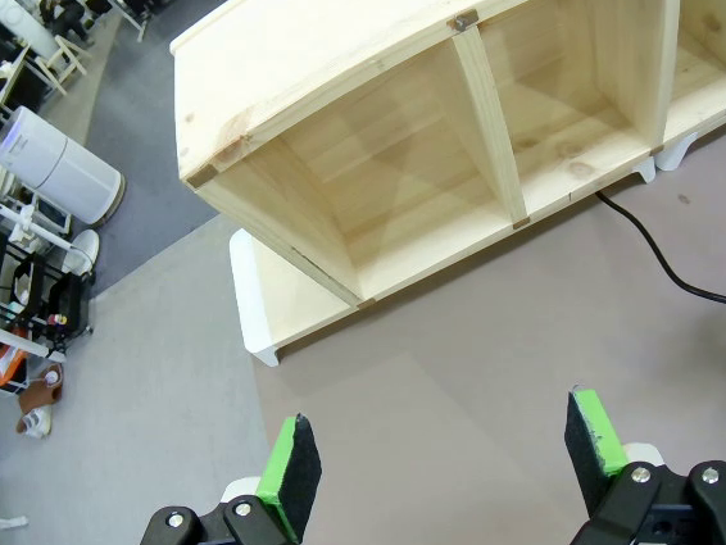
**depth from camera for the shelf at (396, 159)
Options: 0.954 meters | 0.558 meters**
0.558 meters

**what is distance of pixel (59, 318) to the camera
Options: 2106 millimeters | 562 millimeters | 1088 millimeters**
2106 millimeters

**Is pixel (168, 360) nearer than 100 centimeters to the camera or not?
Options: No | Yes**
No

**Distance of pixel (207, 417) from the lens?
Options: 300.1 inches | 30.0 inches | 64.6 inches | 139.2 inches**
64.6 inches

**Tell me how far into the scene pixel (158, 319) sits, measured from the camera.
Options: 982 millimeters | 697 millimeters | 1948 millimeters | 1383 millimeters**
1948 millimeters

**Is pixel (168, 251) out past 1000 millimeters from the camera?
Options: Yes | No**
Yes

